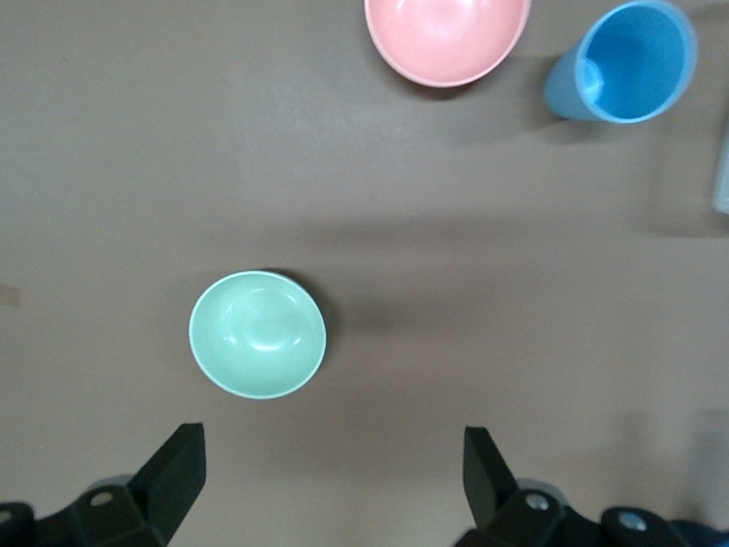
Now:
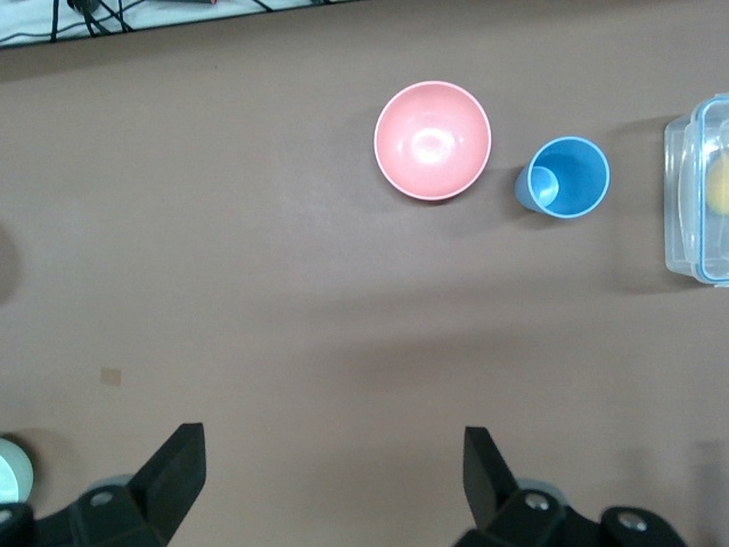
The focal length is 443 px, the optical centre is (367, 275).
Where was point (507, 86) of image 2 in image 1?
out of view
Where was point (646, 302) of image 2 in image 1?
[681, 247]
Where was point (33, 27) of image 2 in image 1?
out of view
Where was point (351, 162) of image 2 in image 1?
[331, 27]
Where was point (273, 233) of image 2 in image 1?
[221, 119]
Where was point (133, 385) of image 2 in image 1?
[36, 307]
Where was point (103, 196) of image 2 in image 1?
out of view
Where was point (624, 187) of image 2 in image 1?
[684, 96]
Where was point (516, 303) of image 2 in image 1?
[526, 237]
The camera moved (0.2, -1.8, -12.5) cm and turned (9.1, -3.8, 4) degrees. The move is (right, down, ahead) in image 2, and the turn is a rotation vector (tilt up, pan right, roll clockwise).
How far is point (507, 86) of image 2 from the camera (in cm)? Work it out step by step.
Match in image 1: out of view, so can't triangulate
Depth by eye ≈ 55.0 cm
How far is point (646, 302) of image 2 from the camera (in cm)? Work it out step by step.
Match in image 1: (681, 247)
Lens distortion: small
Without the rotation = (681, 247) rotated by (-9.1, 3.8, -4) degrees = (726, 294)
Disparity in x = 726 - 646 = 80 px
Pixels from centre = 726 - 367 = 359 px
Depth = (focal length * move right - pixels from centre * move ahead) / disparity = (443 * 0.2 - 359 * (-12.5)) / 80 = (88.6 - (-4487.5)) / 80 = 4576.1 / 80 = 57.2 cm
